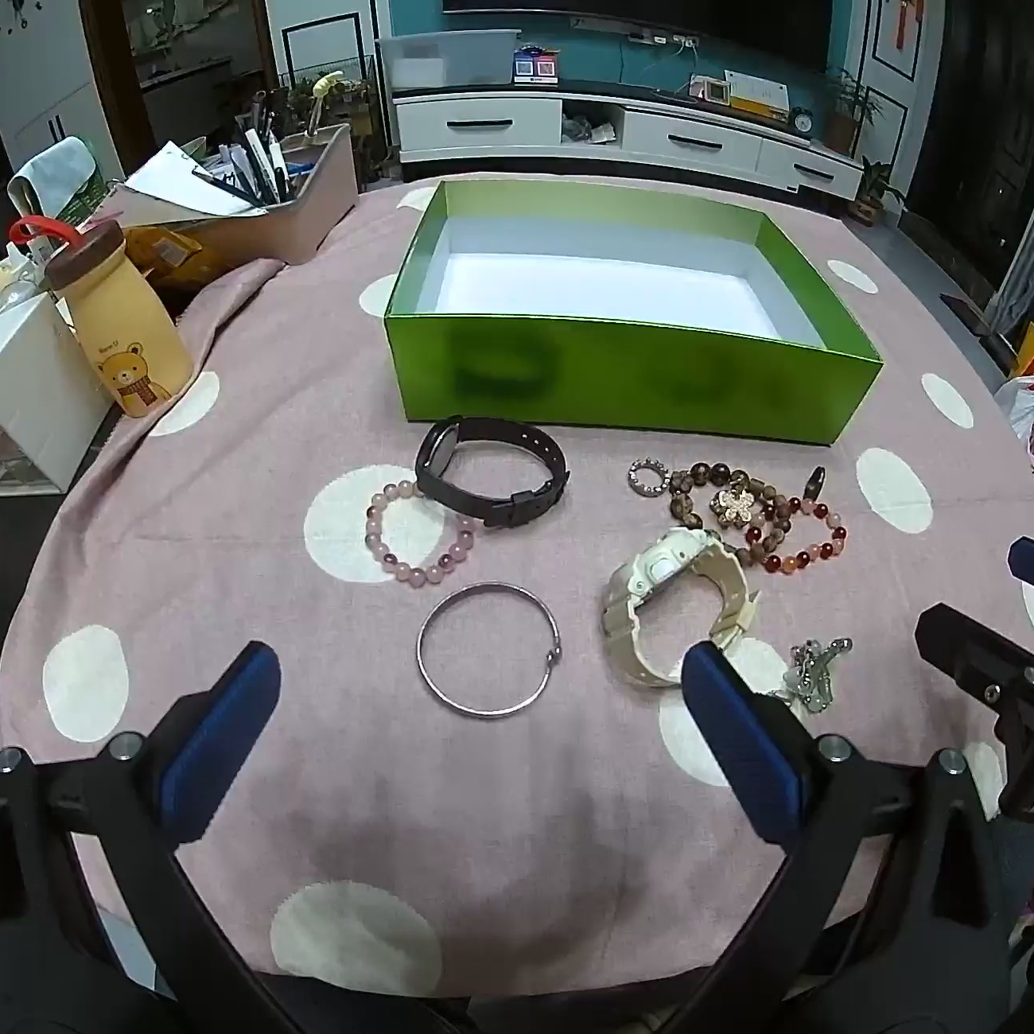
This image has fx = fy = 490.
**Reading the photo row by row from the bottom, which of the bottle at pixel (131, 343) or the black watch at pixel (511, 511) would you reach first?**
The black watch.

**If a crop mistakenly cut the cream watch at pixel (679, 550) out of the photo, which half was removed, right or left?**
Right.

